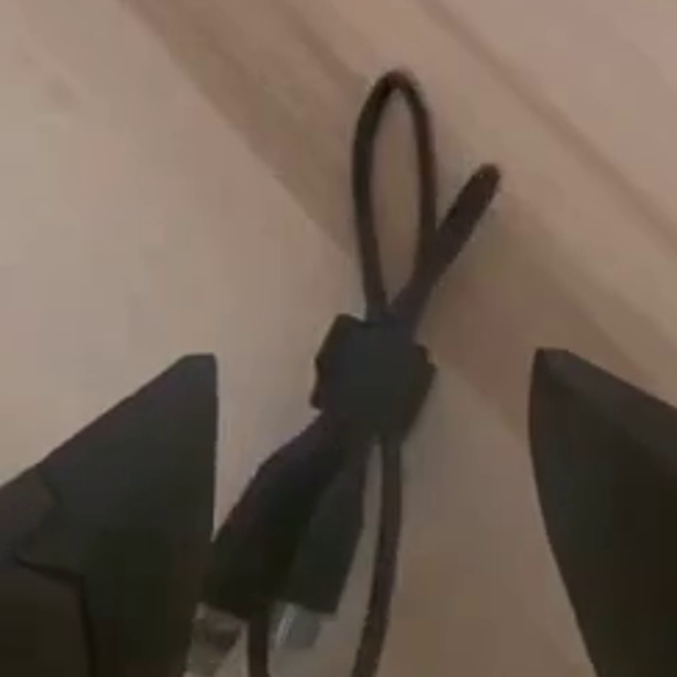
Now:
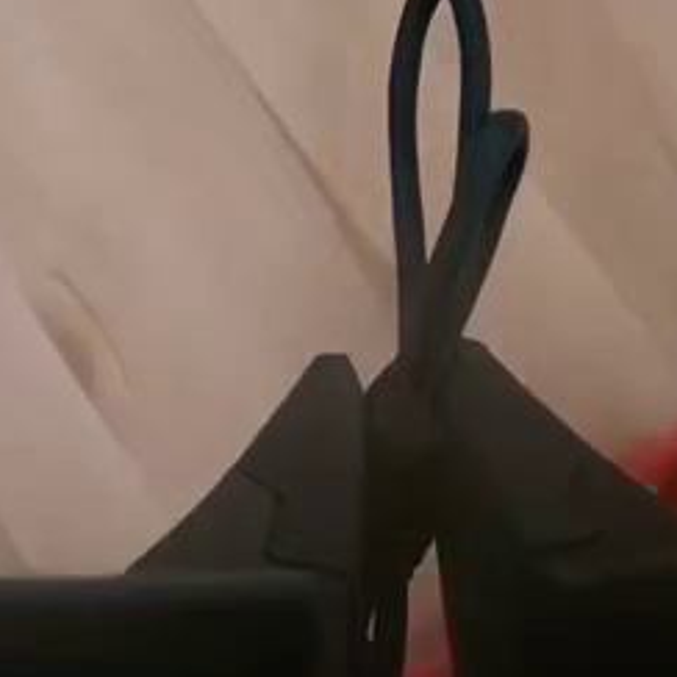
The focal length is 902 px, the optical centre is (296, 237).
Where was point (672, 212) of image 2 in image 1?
out of view
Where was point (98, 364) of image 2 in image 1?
out of view
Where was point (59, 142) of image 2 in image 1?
out of view
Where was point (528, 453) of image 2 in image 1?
on the gripper
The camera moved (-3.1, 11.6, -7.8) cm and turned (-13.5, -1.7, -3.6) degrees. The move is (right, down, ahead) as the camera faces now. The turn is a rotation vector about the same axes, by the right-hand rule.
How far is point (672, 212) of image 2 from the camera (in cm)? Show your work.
In image 1: out of view, so can't triangulate
Depth by eye: about 24.2 cm
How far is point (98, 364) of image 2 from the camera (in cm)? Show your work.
In image 1: out of view, so can't triangulate
Depth by eye: about 26.3 cm
